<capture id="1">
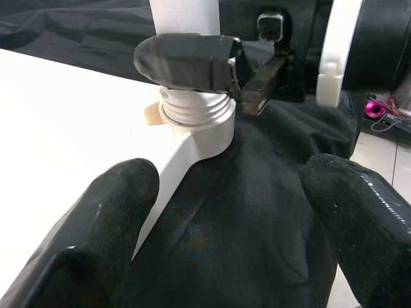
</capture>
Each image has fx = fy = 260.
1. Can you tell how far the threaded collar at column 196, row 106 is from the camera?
Maybe 15.6 cm.
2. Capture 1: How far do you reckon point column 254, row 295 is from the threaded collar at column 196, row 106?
It's about 10.6 cm.
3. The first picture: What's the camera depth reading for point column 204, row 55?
I'd estimate 11.1 cm.
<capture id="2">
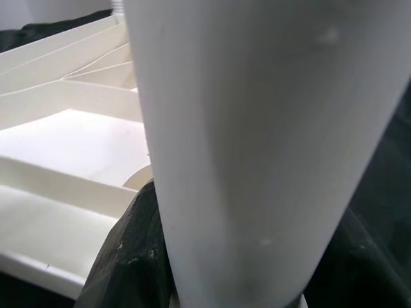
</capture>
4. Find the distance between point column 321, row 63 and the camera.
It's 4.1 cm away.
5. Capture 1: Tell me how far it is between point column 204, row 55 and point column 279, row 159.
Roughly 10.3 cm in a straight line.
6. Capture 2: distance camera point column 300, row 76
Maybe 4.2 cm.
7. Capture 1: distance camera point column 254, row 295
The depth is 13.1 cm.
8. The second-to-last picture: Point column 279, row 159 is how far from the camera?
Estimated at 18.7 cm.
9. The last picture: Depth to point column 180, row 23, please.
4.2 cm from the camera.
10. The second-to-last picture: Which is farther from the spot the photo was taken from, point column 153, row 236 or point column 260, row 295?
It's point column 153, row 236.
